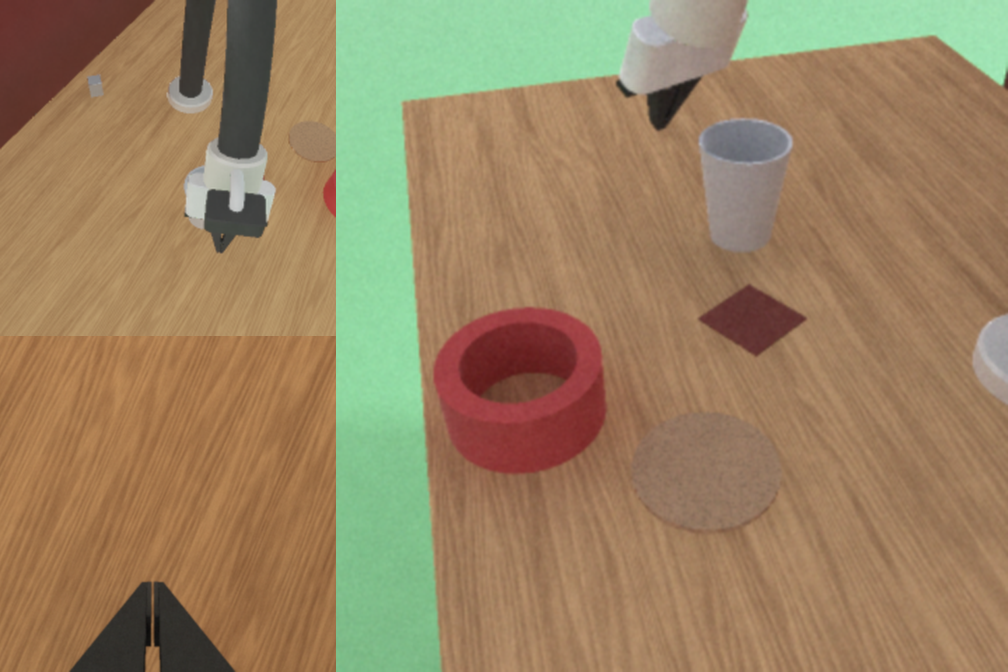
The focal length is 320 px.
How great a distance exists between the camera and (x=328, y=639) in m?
0.204

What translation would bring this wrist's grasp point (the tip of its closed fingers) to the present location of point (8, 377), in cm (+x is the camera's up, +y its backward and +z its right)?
(12.5, -8.9, -10.5)

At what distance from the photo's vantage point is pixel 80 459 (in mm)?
213

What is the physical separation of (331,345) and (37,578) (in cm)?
25.1

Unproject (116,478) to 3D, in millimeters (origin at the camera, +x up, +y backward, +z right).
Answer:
(17, -213, -34)

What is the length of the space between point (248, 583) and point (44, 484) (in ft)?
0.480

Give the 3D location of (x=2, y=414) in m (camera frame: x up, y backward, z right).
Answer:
(0.061, -0.216, -0.114)

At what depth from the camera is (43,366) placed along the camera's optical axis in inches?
8.70

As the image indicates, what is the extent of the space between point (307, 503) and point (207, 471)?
6.7 cm

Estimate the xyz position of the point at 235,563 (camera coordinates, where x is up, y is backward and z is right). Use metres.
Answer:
(-0.038, -0.208, 0.042)

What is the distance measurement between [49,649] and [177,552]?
100 millimetres

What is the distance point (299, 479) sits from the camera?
21.6 cm

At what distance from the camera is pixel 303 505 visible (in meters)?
0.213

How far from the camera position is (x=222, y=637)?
0.202m

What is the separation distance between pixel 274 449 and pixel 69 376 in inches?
5.80

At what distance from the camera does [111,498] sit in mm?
211

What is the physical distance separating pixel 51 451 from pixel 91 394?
4.8 centimetres

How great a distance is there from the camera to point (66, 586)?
0.203 m

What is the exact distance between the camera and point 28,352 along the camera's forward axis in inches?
8.74
